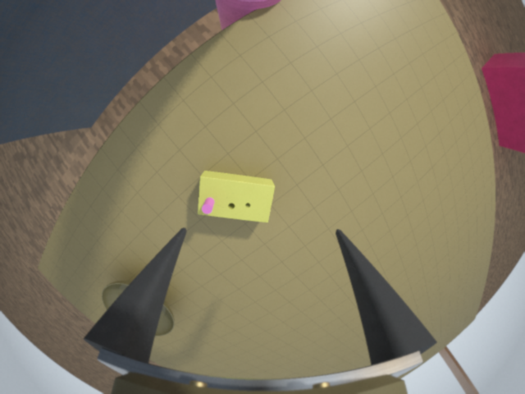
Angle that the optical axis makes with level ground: 69 deg
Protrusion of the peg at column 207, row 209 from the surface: 19mm
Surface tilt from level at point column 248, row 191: 0 deg
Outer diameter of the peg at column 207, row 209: 10mm
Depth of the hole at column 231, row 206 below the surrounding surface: 11mm
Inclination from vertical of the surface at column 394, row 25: 90 deg
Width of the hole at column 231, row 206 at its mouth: 7mm
